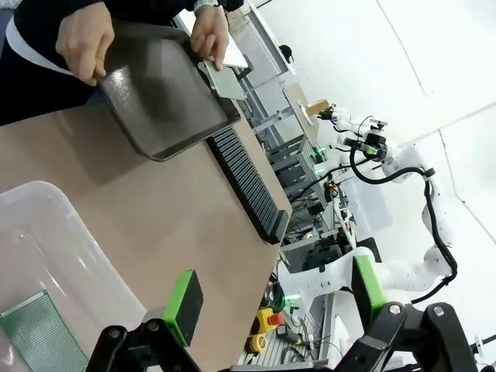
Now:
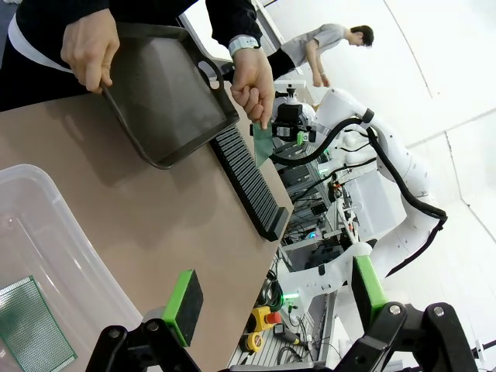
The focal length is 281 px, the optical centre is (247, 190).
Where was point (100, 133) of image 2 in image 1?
[105, 144]
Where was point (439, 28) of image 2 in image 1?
[431, 26]
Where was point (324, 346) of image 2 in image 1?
[324, 345]
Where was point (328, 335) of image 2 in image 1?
[329, 334]
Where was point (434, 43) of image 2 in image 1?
[427, 42]
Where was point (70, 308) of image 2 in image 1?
[83, 320]
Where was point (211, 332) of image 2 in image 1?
[218, 336]
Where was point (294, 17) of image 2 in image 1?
[287, 18]
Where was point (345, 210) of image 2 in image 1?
[341, 209]
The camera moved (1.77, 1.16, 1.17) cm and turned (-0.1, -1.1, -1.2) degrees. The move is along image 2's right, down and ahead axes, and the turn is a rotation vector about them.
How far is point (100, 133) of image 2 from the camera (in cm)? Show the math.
In image 1: (105, 144)
Lens distortion: too large to triangulate
Depth by eye ≈ 44.7 cm
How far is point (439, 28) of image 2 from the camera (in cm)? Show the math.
In image 1: (431, 26)
Lens distortion: too large to triangulate
Depth by eye ≈ 289.2 cm
